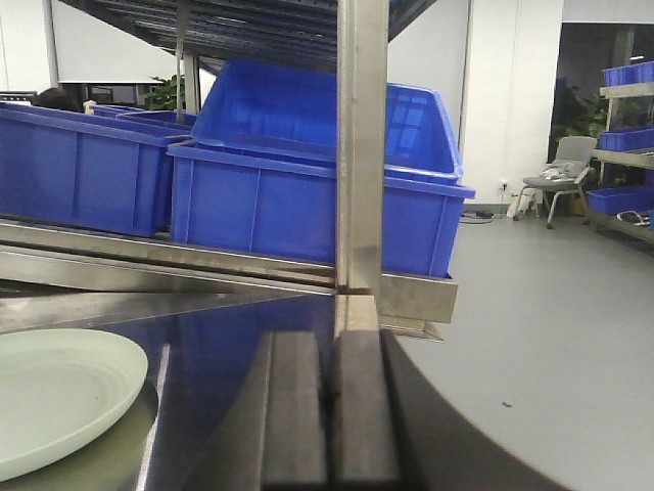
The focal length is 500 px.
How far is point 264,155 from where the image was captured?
749 mm

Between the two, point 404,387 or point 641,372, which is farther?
point 641,372

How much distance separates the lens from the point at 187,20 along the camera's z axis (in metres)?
1.206

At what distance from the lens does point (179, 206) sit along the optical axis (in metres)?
0.759

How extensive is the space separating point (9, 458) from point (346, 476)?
34.3 cm

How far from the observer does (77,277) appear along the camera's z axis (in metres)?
0.706

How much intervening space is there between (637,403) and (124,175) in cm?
183.0

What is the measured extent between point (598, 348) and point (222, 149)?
2067 mm

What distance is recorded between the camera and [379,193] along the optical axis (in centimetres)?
68.4

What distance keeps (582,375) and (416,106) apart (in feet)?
4.917

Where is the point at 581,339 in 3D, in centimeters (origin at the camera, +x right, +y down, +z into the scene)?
(114.9, 49.8, 229.5)

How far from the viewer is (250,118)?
1012 mm

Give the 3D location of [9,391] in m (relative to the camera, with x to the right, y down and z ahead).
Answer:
(-0.273, 0.140, 0.438)

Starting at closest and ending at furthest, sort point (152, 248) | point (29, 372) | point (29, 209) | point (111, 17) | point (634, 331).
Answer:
point (29, 372) → point (152, 248) → point (29, 209) → point (111, 17) → point (634, 331)

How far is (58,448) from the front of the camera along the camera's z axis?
343 millimetres

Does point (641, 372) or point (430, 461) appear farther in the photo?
point (641, 372)

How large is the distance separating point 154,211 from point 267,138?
0.933 ft

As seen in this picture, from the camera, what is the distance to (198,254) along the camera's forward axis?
74.2 centimetres

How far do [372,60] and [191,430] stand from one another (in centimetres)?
47.3

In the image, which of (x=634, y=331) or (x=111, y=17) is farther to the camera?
(x=634, y=331)

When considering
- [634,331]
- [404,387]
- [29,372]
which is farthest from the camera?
[634,331]

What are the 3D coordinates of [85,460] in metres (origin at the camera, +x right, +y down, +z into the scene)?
(-0.171, 0.165, 0.361)

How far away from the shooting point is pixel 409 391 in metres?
0.089
